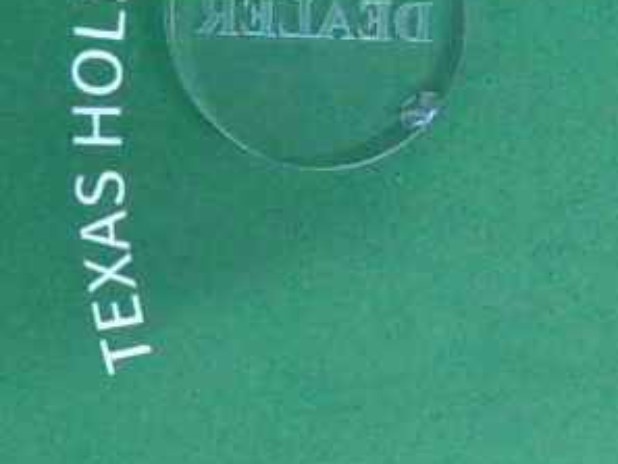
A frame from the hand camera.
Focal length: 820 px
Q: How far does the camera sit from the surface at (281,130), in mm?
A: around 176 mm
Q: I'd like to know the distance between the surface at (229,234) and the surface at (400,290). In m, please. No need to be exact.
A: around 0.04 m
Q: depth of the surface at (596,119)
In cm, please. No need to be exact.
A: around 17 cm
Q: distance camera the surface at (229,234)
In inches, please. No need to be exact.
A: around 7 in
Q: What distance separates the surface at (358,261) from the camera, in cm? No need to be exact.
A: around 18 cm
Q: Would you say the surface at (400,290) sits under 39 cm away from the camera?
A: yes
